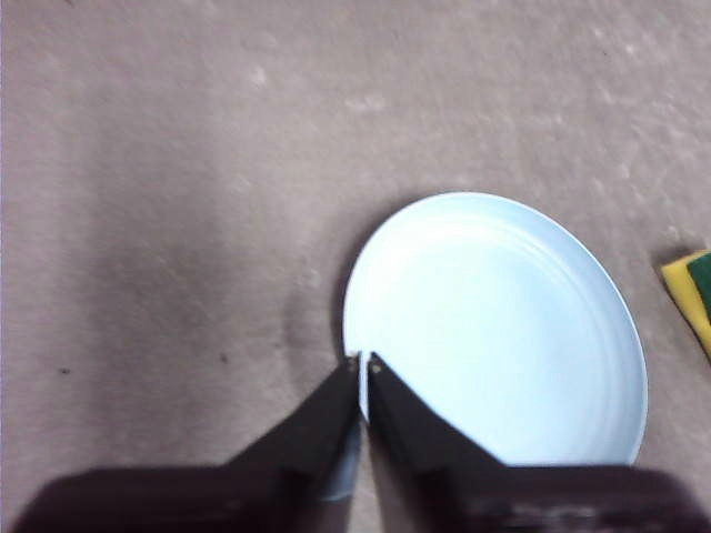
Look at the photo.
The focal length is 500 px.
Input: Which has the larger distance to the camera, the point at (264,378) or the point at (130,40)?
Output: The point at (130,40).
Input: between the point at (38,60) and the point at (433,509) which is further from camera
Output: The point at (38,60).
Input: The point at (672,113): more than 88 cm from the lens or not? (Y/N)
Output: N.
